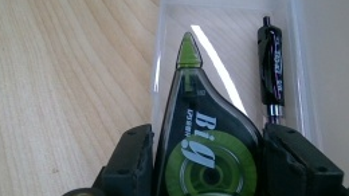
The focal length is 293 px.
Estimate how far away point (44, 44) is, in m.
0.167
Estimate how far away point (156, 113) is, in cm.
15.3
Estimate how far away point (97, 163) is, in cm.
14.3
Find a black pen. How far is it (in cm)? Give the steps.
Location: (270, 66)
Endpoints: (259, 70), (281, 69)
Size in the image = sqrt((281 - 259)^2 + (70 - 69)^2) = 22 px
Actual size ≈ 1.2 cm
Distance from the camera = focal length * actual size / size in the image = 293 * 1.2 / 22 = 16.0 cm
